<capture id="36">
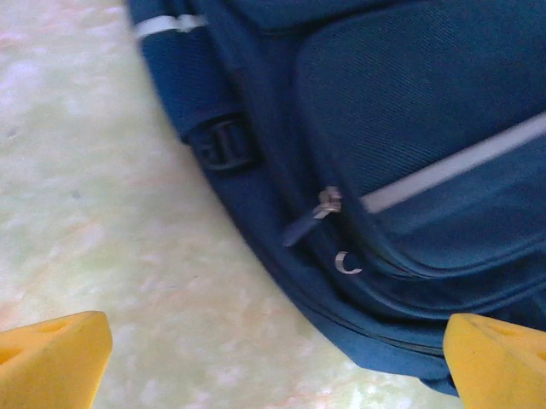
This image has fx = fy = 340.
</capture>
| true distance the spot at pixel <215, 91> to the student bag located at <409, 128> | 12.6 cm |
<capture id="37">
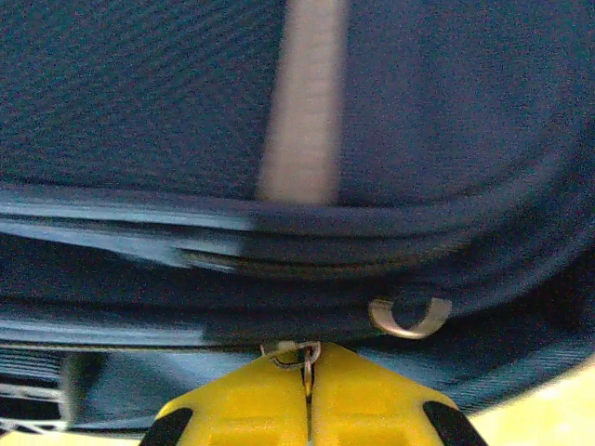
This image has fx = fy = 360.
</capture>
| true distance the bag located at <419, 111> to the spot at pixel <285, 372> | 7.1 cm |
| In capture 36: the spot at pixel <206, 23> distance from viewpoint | 21.2 cm |
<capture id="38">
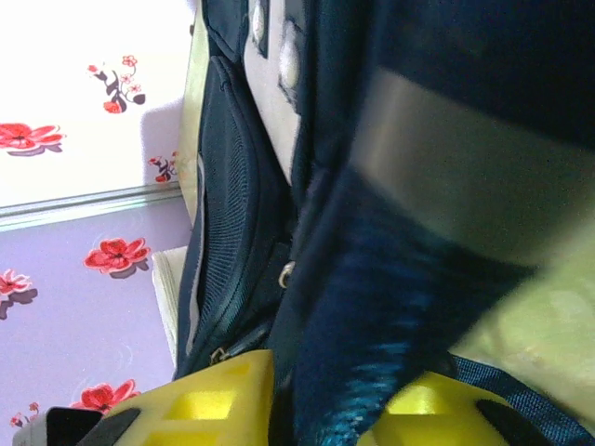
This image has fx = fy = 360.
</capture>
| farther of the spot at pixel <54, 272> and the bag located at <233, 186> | the spot at pixel <54, 272> |
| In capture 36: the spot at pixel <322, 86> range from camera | 17.7 cm |
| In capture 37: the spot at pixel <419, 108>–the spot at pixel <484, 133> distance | 1.9 cm |
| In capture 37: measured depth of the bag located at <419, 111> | 9.3 cm |
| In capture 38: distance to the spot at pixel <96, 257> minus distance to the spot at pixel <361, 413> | 63.7 cm |
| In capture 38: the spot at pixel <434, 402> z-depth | 7.1 cm |
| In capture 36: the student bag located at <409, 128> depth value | 18.5 cm |
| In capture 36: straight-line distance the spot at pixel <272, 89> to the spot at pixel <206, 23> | 6.7 cm |
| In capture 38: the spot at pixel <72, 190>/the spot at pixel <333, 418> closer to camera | the spot at pixel <333, 418> |
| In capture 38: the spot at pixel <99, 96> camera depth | 51.5 cm |
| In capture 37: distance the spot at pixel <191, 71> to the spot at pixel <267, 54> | 1.9 cm |
